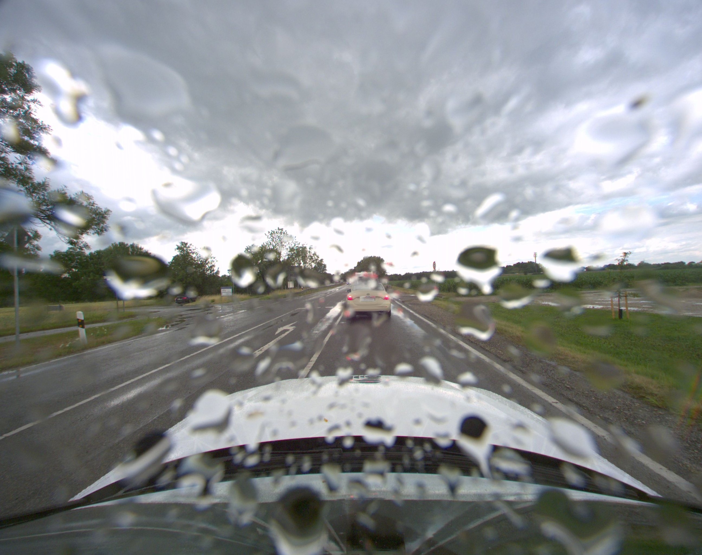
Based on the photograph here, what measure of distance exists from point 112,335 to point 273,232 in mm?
42454

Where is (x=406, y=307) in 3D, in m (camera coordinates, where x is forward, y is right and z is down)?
(14.27, 2.77, 1.67)

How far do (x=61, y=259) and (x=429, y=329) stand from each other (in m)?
68.8

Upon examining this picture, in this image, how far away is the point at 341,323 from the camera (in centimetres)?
909

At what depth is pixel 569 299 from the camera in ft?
64.8

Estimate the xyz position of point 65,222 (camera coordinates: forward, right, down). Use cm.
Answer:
(1199, -1324, -243)

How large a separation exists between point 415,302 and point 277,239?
38309mm

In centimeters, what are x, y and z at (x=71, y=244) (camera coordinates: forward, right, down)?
(1331, -1441, -160)

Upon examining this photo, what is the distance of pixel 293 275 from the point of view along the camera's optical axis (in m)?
48.0

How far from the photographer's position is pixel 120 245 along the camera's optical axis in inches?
1919

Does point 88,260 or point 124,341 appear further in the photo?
point 88,260

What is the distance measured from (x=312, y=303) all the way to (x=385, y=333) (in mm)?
12684

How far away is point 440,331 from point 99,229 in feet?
59.6

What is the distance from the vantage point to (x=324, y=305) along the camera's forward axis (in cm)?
1641

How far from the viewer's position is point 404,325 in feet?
27.2

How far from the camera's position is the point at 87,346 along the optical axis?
7209 mm

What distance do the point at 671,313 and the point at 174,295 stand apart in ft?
193

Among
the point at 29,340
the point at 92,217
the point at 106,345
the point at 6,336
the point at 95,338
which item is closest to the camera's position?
the point at 106,345

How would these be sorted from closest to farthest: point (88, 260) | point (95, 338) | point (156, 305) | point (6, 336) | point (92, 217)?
point (95, 338) → point (6, 336) → point (92, 217) → point (156, 305) → point (88, 260)

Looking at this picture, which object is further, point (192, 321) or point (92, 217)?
point (92, 217)

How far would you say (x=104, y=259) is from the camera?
4896cm

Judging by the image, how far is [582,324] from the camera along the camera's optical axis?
9964 millimetres
